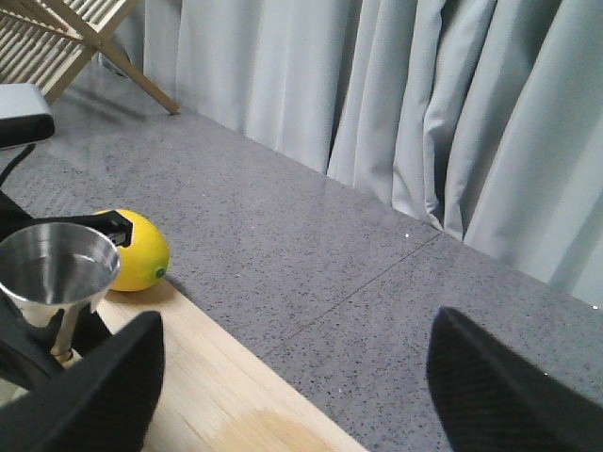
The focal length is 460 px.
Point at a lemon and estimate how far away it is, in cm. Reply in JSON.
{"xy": [145, 259], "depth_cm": 36.2}
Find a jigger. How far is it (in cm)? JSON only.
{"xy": [59, 267], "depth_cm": 20.5}
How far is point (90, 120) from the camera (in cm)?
76.9
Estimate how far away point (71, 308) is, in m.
0.187
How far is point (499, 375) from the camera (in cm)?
8.3
